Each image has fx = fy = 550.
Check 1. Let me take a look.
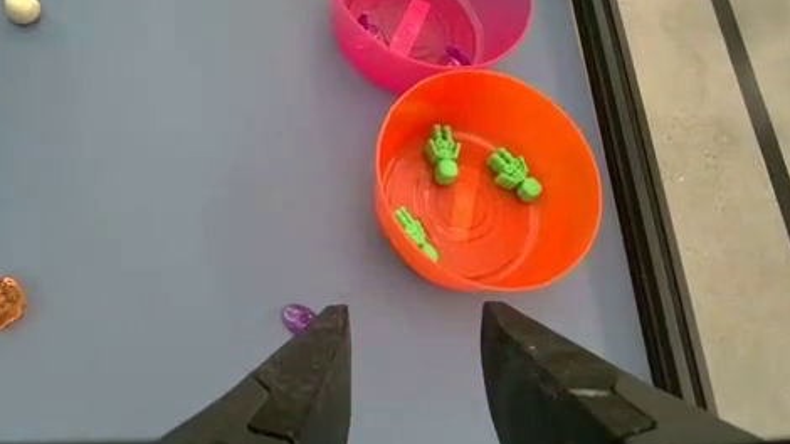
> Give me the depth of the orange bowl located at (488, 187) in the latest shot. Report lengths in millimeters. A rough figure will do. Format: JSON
{"result_mm": 312}
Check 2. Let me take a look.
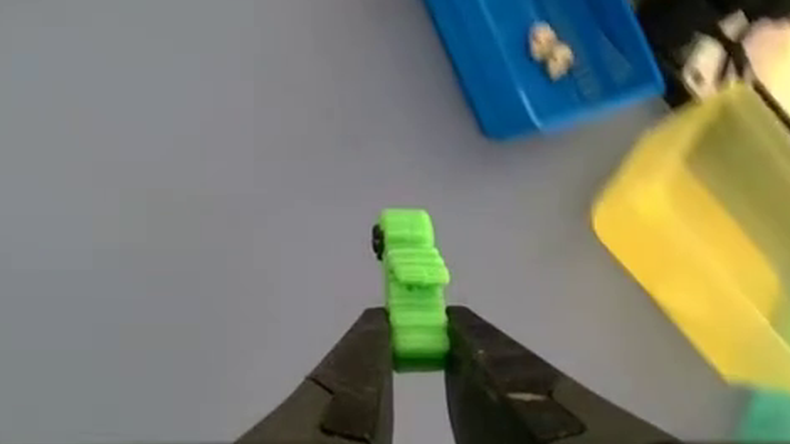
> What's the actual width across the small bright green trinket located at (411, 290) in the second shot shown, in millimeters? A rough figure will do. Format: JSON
{"result_mm": 12}
